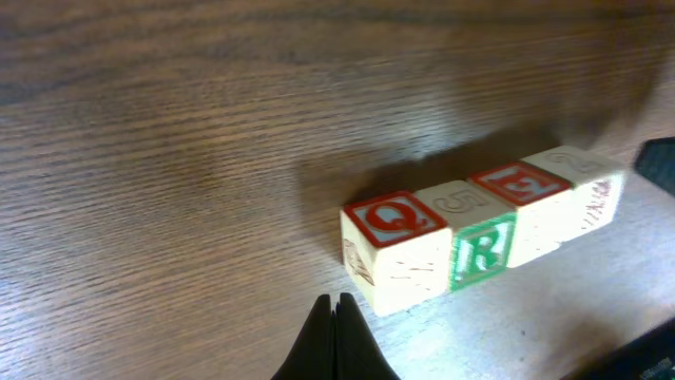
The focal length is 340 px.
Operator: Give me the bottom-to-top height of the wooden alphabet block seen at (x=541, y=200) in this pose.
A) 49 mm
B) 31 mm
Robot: B) 31 mm
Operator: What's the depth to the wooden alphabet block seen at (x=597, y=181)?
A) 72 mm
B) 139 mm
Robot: B) 139 mm
